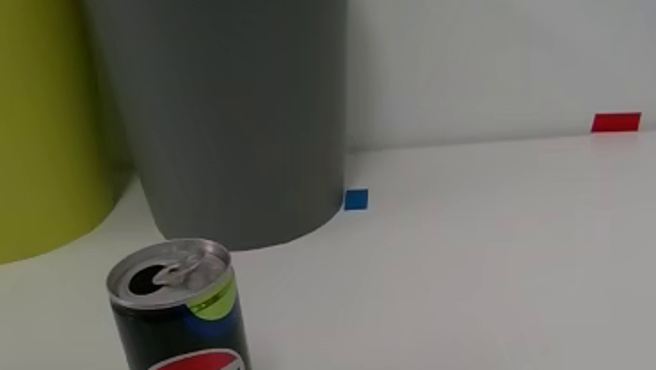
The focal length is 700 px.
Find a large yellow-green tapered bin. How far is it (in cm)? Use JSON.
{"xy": [15, 130], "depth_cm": 49.0}
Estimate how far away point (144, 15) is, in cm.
42.4
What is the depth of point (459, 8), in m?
0.611
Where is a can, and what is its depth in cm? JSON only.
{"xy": [180, 324], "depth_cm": 27.5}
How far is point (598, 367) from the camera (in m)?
0.370
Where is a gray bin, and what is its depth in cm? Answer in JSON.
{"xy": [224, 63], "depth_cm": 44.2}
